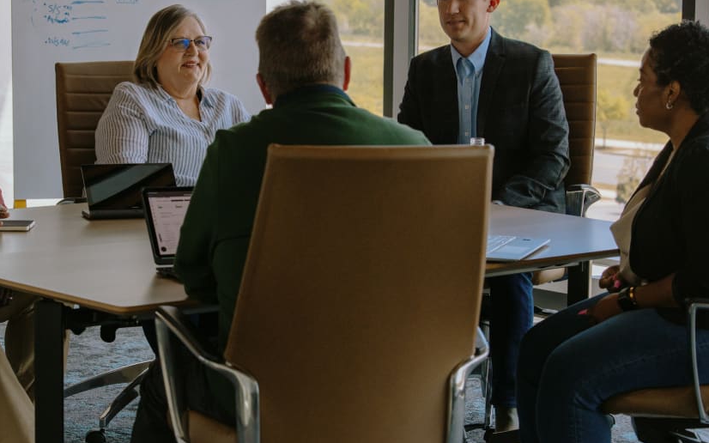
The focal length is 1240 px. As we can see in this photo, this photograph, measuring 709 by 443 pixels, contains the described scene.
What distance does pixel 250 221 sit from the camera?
2004mm

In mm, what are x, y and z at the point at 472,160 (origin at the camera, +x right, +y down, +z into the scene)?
(179, -93, 1892)

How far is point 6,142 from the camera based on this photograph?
5864 millimetres

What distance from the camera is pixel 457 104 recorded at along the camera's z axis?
4.06m

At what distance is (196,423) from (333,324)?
41 centimetres

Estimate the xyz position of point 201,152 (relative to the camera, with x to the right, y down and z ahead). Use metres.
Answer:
(-0.48, -0.22, 3.84)

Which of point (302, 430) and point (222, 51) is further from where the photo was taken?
point (222, 51)

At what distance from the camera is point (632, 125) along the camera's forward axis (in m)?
5.29

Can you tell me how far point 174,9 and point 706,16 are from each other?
7.01 ft

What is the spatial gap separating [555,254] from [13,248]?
1.19 m

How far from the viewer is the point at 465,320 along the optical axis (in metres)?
1.98

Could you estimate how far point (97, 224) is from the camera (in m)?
3.15

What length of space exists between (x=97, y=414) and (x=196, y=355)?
1.89 m

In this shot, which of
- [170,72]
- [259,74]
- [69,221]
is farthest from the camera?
[170,72]

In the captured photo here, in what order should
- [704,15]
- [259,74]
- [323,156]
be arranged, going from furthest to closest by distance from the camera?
[704,15]
[259,74]
[323,156]

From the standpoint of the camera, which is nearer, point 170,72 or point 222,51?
point 170,72

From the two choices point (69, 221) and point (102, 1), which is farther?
point (102, 1)

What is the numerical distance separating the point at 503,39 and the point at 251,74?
179 centimetres

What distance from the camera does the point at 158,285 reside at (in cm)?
233

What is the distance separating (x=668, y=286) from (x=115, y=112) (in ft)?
6.23

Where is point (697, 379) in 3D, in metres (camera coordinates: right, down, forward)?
(0.66, 0.31, 2.42)

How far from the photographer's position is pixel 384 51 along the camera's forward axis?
19.8 ft

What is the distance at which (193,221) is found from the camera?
208cm
